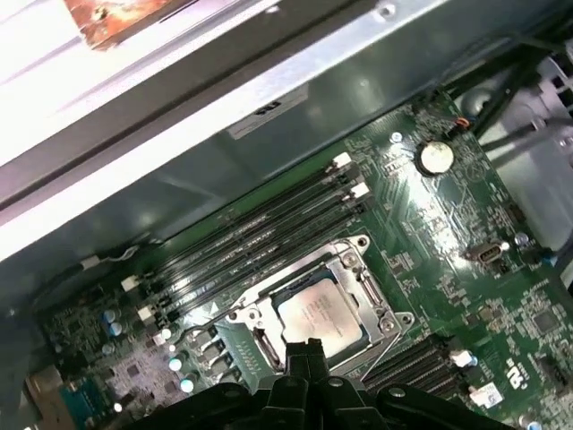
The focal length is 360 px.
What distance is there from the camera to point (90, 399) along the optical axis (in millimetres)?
222

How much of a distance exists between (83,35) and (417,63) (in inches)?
9.16

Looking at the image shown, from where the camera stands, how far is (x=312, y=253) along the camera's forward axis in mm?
224

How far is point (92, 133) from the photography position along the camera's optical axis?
0.255 ft

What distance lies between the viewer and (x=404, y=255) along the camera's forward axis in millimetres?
223

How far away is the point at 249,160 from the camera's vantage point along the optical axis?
164 millimetres

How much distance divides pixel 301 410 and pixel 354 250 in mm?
138

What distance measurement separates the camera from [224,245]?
225 millimetres

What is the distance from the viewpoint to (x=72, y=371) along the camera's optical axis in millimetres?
214

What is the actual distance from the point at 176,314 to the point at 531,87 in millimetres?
281

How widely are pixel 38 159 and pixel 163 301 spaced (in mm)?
160

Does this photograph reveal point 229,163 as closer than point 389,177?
Yes

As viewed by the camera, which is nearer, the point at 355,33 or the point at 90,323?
the point at 355,33

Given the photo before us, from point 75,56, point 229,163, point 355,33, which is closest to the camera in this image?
point 355,33

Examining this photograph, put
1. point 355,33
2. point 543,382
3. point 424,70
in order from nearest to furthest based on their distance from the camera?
1. point 355,33
2. point 424,70
3. point 543,382

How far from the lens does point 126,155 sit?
0.257 ft

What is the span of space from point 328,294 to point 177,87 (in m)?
0.165

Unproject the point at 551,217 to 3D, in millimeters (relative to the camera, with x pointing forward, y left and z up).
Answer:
(234, -178, 1)

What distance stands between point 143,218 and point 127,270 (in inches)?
3.27

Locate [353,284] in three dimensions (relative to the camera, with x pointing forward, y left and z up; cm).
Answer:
(21.7, -4.2, -4.0)

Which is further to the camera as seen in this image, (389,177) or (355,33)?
(389,177)

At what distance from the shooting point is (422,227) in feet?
0.733

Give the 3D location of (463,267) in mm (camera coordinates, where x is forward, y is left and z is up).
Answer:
(222, -112, -31)
